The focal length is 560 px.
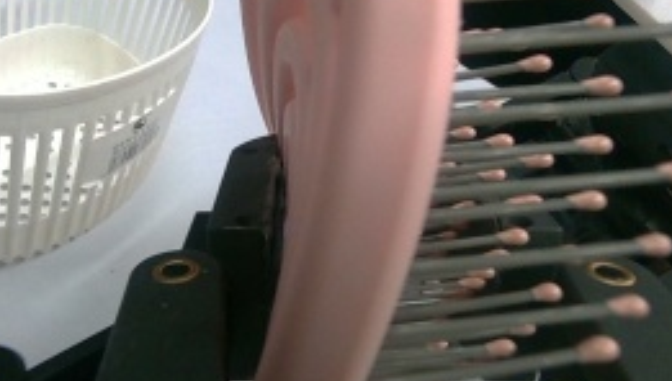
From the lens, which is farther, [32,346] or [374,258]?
[32,346]

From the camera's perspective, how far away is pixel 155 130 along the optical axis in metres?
0.24

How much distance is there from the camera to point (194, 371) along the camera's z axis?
0.06 metres

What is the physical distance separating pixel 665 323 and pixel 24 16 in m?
0.30

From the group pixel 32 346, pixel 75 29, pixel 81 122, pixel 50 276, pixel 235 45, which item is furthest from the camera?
pixel 235 45

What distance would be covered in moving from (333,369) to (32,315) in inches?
8.39

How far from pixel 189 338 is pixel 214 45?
360mm

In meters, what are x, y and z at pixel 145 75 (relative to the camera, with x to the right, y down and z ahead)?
(-0.069, -0.041, 0.195)

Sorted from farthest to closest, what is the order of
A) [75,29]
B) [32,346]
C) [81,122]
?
[75,29]
[32,346]
[81,122]

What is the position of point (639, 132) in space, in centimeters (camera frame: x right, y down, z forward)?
(7.7, -1.5, 14.4)

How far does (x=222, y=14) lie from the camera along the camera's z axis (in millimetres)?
424

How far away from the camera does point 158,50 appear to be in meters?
0.28

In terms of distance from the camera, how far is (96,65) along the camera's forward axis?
303mm

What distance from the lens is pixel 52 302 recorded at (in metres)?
0.23

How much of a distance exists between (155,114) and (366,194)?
19.7cm

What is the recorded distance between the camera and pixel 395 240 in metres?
0.05

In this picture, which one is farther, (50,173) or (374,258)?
(50,173)

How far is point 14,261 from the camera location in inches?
9.19

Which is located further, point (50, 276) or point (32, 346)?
point (50, 276)

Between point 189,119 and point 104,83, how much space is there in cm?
15.3

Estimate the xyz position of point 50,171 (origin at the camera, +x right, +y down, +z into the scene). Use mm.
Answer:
(-105, -7, 200)

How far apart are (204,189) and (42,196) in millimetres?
104

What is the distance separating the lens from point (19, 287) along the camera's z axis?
0.23 metres
